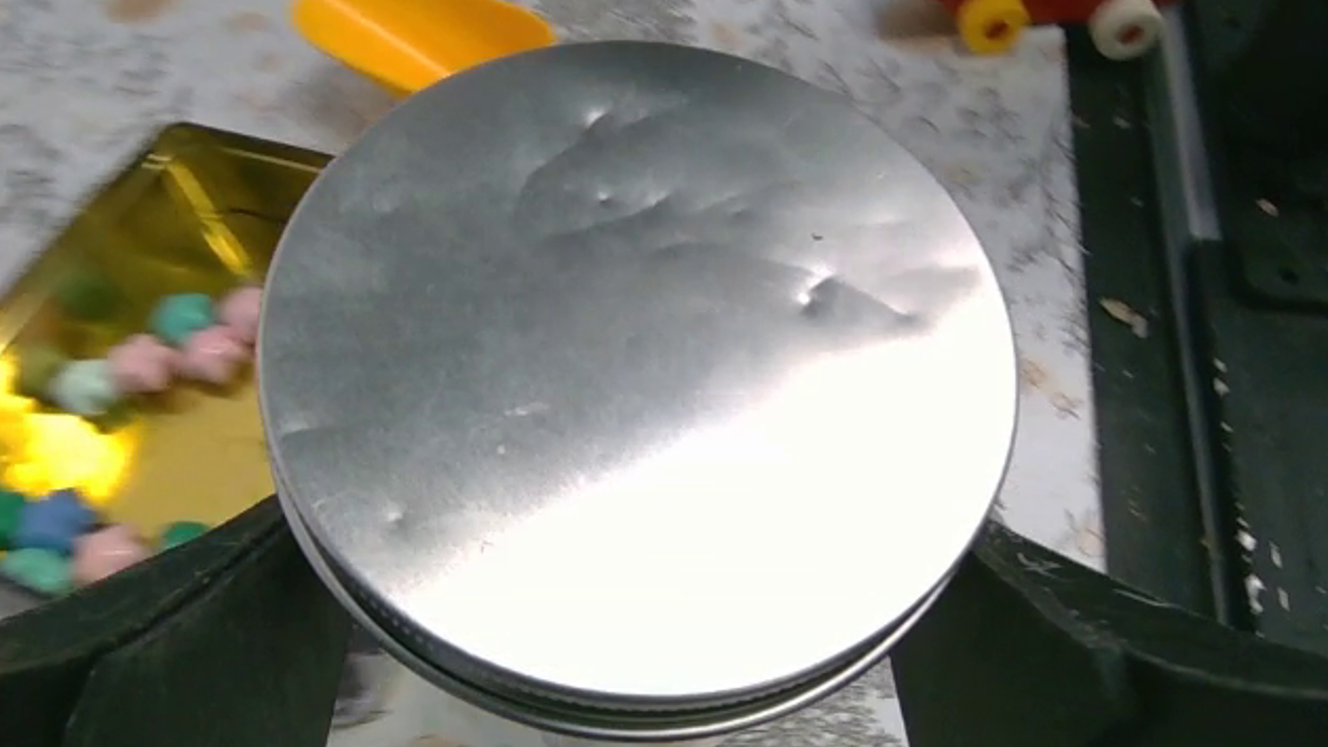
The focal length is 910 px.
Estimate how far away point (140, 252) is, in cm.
34.9
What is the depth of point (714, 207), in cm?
10.2
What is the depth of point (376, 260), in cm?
9.7
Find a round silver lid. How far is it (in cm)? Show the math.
Pixel: (640, 359)
Endpoints: (264, 417), (1013, 353)
Span in pixels = sqrt((1013 - 264)^2 + (417 - 353)^2) = 752 px
Physical span ≈ 7.7 cm
Distance = focal length * physical span / span in pixels = 910 * 7.7 / 752 = 9.3 cm
